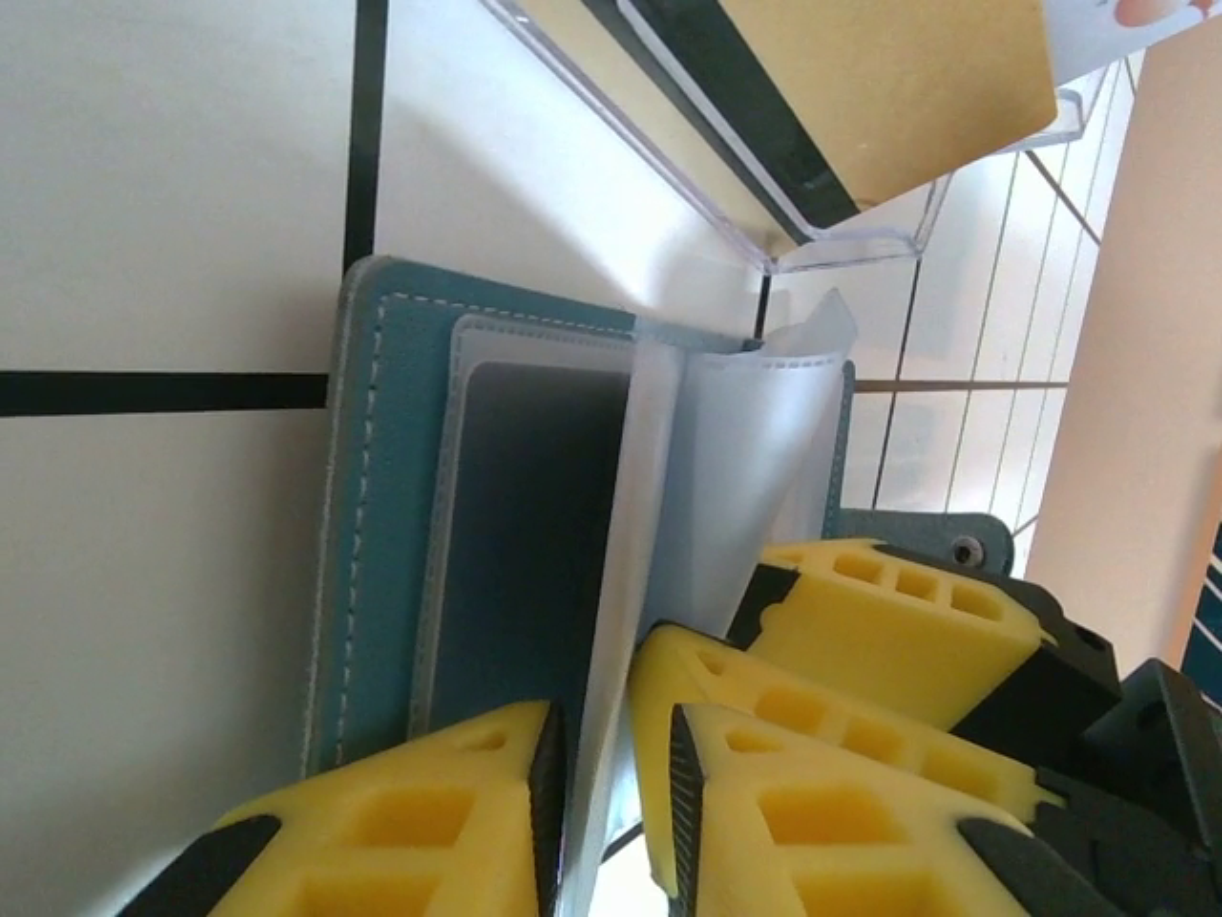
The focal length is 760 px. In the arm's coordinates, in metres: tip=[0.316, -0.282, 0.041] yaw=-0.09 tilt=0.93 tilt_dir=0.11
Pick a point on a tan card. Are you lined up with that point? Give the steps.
Tan card: at (860, 86)
Going straight down, the gripper lands at: (502, 681)
Offset right in the picture ≈ 0.058 m
Offset up in the picture ≈ 0.081 m
Picture right, in the arm's axes = (cos(yaw), sin(yaw)) = (cos(-0.09), sin(-0.09)) = (0.996, -0.090)
Picture up, in the arm's axes = (-sin(yaw), cos(yaw)) = (0.090, 0.996)
Move = offset right × picture right + offset up × picture up = 0.058 × (0.996, -0.090) + 0.081 × (0.090, 0.996) = (0.065, 0.075) m
Target = tip + move = (0.316, -0.282) + (0.065, 0.075) = (0.381, -0.207) m
Distance to move = √(0.065² + 0.075²) = 0.099 m
Lined up (within 0.02 m)? 0.099 ≥ 0.02, so no
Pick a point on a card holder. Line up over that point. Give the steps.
Card holder: at (373, 537)
Going straight down, the gripper lands at: (502, 681)
Offset right in the picture ≈ -0.019 m
Offset up in the picture ≈ 0.027 m
Picture right, in the arm's axes = (cos(yaw), sin(yaw)) = (cos(-0.09), sin(-0.09)) = (0.996, -0.090)
Picture up, in the arm's axes = (-sin(yaw), cos(yaw)) = (0.090, 0.996)
Move = offset right × picture right + offset up × picture up = -0.019 × (0.996, -0.090) + 0.027 × (0.090, 0.996) = (-0.016, 0.029) m
Target = tip + move = (0.316, -0.282) + (-0.016, 0.029) = (0.300, -0.253) m
Distance to move = √((-0.016)² + 0.029²) = 0.033 m
Lined up before moving (within 0.02 m)? 0.033 ≥ 0.02, so no
